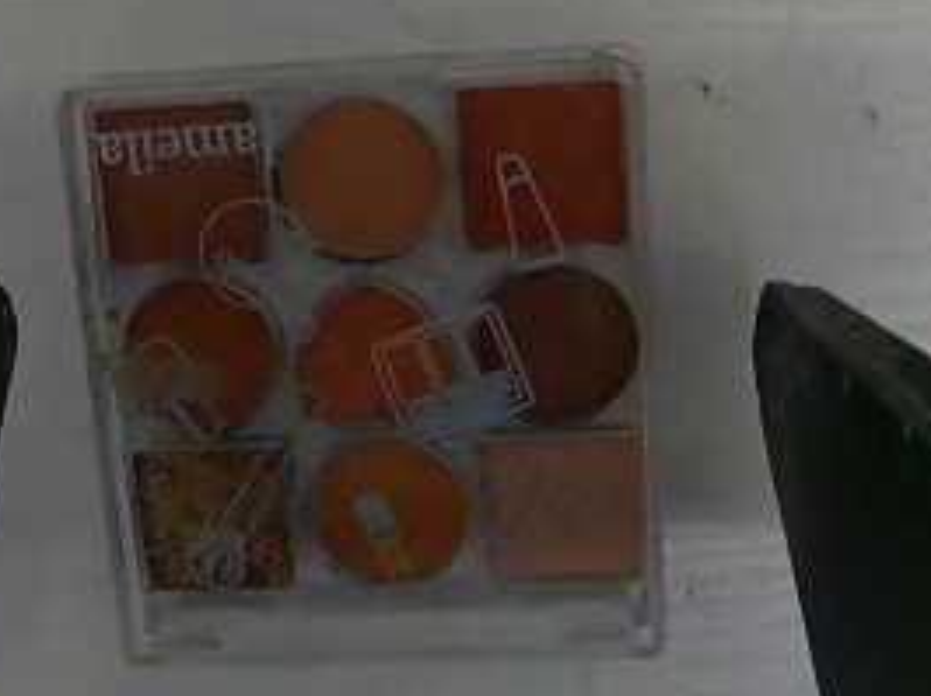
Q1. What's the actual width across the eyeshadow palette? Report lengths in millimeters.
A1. 66 mm

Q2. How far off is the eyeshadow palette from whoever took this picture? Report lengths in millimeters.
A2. 160 mm

